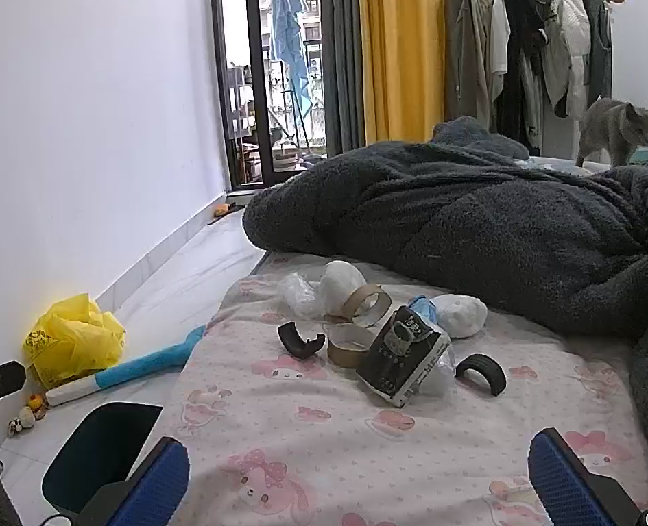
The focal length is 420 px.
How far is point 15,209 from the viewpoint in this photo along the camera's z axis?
1.018m

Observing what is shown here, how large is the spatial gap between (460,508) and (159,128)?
1985mm

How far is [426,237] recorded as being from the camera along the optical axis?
1.737ft

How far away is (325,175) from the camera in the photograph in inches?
23.63

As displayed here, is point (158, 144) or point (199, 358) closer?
point (199, 358)

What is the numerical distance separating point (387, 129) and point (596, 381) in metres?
1.936

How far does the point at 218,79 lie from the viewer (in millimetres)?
2397

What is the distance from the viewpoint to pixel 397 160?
0.616 m

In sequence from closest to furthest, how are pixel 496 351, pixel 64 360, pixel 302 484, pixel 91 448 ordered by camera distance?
pixel 302 484 → pixel 496 351 → pixel 91 448 → pixel 64 360

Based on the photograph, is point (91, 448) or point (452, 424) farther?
point (91, 448)

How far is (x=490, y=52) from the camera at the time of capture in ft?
5.338

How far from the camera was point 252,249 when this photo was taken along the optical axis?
189.3 cm

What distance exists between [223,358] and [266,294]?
5.14 inches

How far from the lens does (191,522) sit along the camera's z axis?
9.50 inches

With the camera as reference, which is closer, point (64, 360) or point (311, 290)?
point (311, 290)

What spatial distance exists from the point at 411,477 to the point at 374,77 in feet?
6.697

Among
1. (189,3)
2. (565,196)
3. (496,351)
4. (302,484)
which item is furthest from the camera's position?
(189,3)

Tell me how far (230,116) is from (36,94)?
1547 mm

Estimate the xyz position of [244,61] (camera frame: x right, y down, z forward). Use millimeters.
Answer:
(-535, -1327, 2516)

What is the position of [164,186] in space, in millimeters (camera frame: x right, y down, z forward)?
(-764, -378, 1900)

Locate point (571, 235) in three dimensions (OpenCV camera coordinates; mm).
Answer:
(281, -38, 424)

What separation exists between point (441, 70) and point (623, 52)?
1090 millimetres

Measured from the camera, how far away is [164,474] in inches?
3.74
